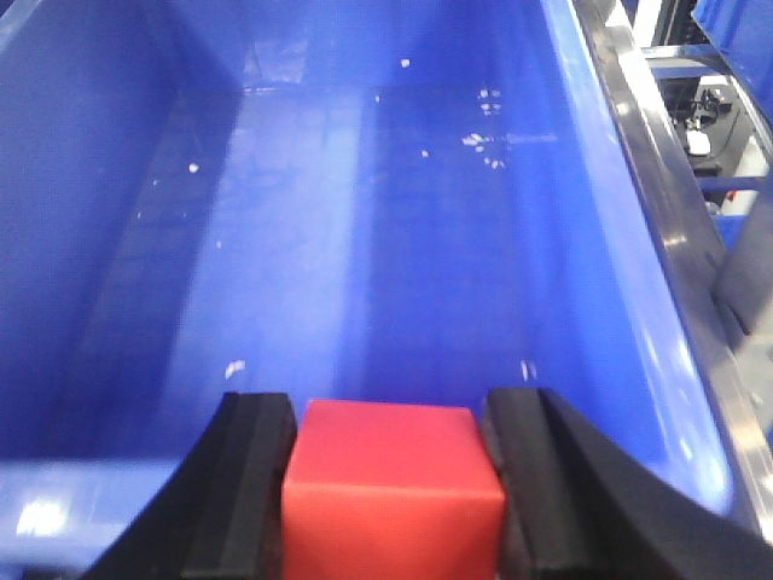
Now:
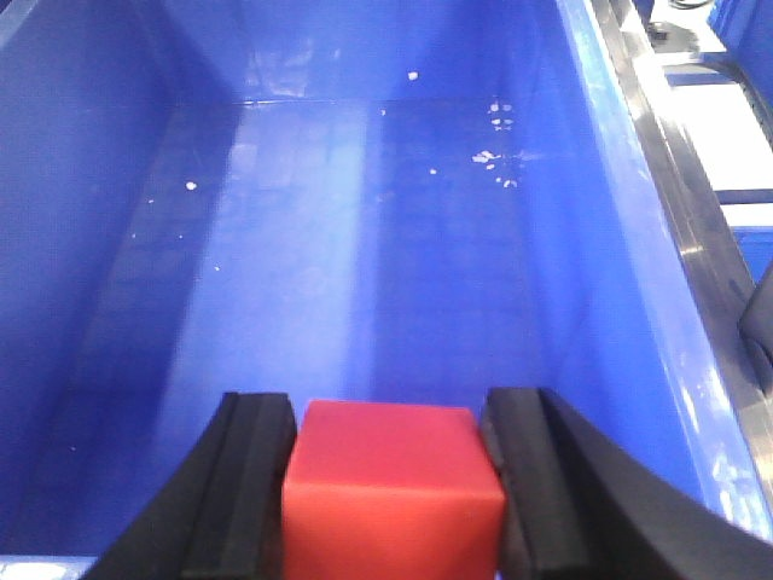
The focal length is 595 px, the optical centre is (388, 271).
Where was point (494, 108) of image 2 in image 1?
[483, 93]
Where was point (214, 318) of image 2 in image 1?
[216, 291]
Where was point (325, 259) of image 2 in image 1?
[322, 236]
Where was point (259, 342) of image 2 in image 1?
[259, 313]
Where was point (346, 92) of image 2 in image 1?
[341, 79]
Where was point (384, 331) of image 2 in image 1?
[378, 303]
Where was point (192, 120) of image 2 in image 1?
[193, 106]
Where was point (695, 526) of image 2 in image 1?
on the gripper
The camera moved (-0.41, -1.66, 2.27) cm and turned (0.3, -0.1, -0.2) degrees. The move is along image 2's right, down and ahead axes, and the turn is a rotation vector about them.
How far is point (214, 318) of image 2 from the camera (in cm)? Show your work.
In image 1: (216, 291)
Lens distortion: small
With the camera's turn undone = (216, 291) rotated by (-0.3, 0.1, 0.2) degrees = (217, 294)
Disparity in y = 294 - 318 = -24 px
Pixels from centre = 294 - 271 = 23 px
Depth = (focal length * move down - pixels from centre * move ahead) / disparity = (595 * (-1.66) - 23 * 2.27) / (-24) = (-987.7 - 52.21) / (-24) = -1039.91 / (-24) = 43.3 cm
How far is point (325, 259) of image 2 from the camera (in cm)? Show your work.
In image 1: (322, 236)
Lens distortion: small
With the camera's turn undone = (322, 236) rotated by (-0.3, 0.1, 0.2) degrees = (323, 239)
Disparity in y = 239 - 259 = -20 px
Pixels from centre = 239 - 271 = -32 px
Depth = (focal length * move down - pixels from centre * move ahead) / disparity = (595 * (-1.66) - (-32) * 2.27) / (-20) = (-987.7 - (-72.64)) / (-20) = -915.06 / (-20) = 45.8 cm
